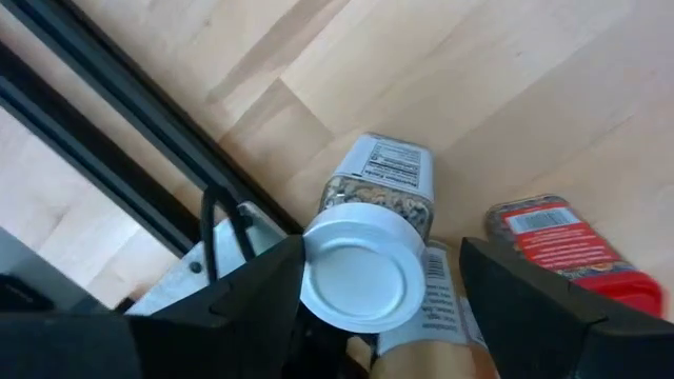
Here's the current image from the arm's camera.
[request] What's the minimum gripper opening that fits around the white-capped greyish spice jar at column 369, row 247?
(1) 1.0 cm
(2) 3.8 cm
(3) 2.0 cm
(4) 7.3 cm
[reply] 2
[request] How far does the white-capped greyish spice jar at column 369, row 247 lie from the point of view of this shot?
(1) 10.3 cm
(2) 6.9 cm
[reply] 1
